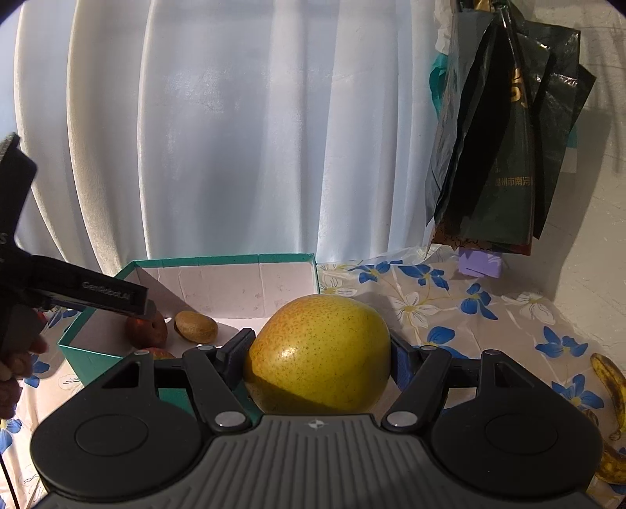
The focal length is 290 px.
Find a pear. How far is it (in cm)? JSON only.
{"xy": [319, 352], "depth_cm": 9.7}
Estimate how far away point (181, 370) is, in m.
0.08
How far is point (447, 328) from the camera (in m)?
0.41
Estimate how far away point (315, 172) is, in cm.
52.2
